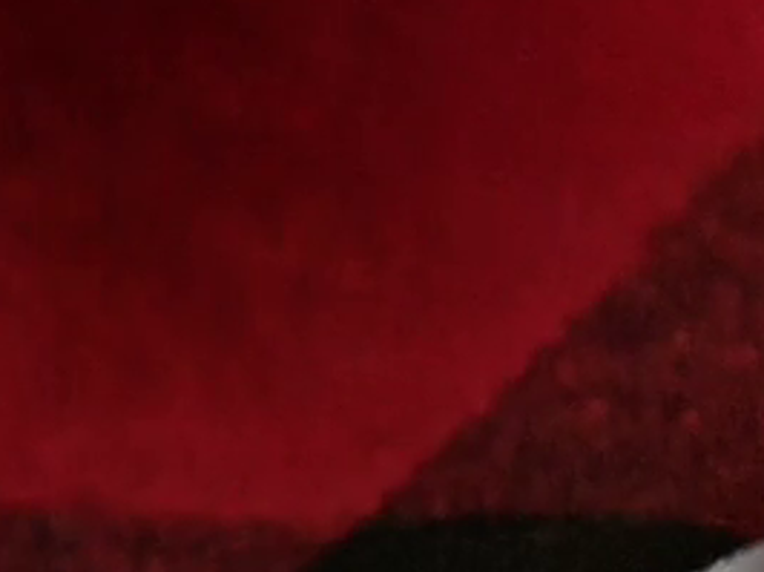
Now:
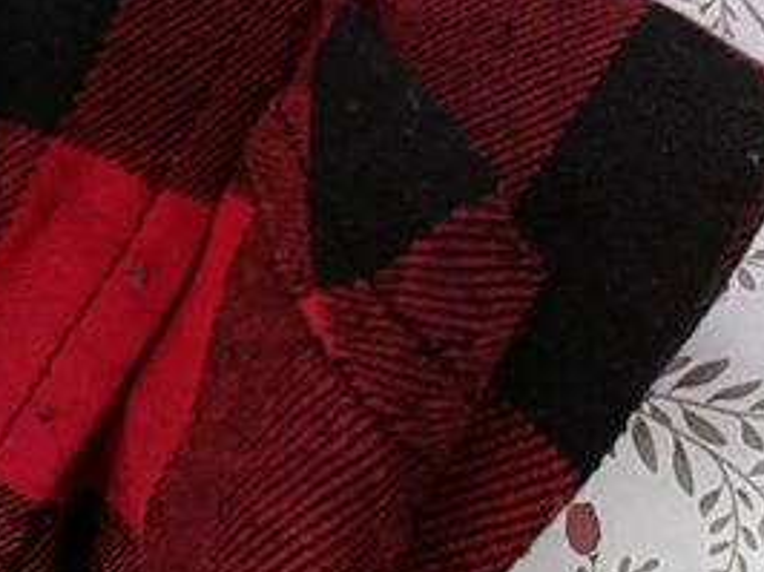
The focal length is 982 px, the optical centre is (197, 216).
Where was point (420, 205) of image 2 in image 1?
moved
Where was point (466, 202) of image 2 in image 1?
moved
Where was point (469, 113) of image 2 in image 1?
moved
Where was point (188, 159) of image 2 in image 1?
moved
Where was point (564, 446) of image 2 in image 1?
moved
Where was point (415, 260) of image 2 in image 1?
out of view
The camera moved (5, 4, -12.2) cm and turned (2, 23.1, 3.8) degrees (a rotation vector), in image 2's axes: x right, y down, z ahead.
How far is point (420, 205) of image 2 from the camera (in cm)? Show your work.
Match in image 1: it moved, so can't triangulate
Depth by eye ≈ 7.6 cm
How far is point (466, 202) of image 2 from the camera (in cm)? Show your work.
Match in image 1: it moved, so can't triangulate
Depth by eye ≈ 7.5 cm
